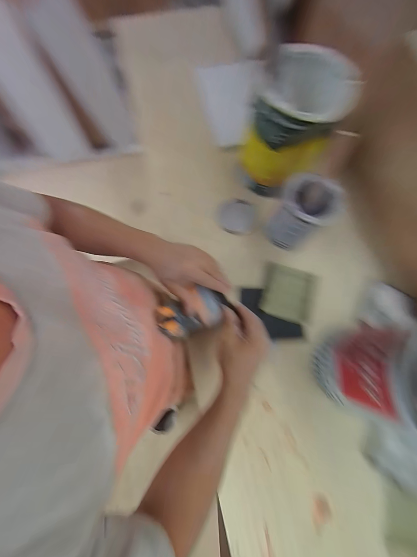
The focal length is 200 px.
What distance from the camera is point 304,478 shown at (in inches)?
14.81

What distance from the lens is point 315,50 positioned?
346mm

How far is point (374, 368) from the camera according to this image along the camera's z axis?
282mm

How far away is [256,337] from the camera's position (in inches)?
11.42

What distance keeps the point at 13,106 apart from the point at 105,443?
208.8 cm

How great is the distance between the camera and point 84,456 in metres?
0.140

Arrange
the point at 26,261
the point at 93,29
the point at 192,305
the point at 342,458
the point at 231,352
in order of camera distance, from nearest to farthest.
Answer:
the point at 26,261 < the point at 231,352 < the point at 192,305 < the point at 342,458 < the point at 93,29

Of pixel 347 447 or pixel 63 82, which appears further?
pixel 63 82

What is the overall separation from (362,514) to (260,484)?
0.180m

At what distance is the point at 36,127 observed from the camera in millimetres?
1432

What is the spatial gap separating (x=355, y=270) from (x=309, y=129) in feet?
0.984

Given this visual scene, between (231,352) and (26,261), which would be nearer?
(26,261)

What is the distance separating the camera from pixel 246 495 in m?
0.368

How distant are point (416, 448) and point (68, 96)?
2.218 m

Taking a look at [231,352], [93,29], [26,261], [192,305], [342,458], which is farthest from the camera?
[93,29]

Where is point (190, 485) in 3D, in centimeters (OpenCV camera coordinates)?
(-2.3, 26.8, 26.4)

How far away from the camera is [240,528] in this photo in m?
0.355

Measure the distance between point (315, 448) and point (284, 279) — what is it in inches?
12.96

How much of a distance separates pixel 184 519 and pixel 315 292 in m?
0.433

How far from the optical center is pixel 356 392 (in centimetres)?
30.3

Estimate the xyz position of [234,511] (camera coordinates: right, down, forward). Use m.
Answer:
(0.045, 0.411, 0.359)

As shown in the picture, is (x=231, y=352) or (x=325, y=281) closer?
(x=231, y=352)

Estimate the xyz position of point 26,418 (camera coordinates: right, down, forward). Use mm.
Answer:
(-111, 85, 124)
